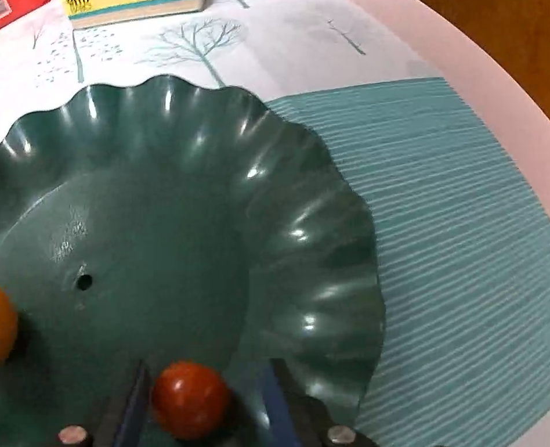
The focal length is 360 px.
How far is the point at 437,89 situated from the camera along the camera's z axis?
0.238 metres

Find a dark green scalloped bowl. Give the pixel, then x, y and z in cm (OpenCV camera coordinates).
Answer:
[146, 108], at (-6.8, -6.6, 18.2)

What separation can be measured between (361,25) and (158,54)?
0.180 meters

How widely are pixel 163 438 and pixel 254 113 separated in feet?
0.499

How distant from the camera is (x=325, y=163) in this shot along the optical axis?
156 mm

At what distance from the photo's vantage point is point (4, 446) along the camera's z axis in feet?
0.310

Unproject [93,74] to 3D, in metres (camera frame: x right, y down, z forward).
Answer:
(-0.134, -0.123, 0.235)

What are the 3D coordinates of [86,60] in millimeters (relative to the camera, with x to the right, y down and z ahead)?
(-150, -146, 248)

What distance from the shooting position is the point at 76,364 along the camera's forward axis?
0.398 ft

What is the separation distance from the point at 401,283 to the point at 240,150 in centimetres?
9.8

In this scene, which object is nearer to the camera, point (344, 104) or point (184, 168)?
point (184, 168)

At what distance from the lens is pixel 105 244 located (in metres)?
0.151

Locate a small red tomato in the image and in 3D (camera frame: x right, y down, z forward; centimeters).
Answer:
(191, 399), at (-2.6, 5.6, 10.1)

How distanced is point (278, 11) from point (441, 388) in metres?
0.312

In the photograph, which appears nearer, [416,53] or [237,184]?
[237,184]

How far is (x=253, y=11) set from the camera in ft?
0.939

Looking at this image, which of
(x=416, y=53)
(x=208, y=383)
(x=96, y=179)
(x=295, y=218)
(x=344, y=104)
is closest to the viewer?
(x=208, y=383)

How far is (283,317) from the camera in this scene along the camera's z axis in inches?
5.23

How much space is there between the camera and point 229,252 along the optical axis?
15.1cm
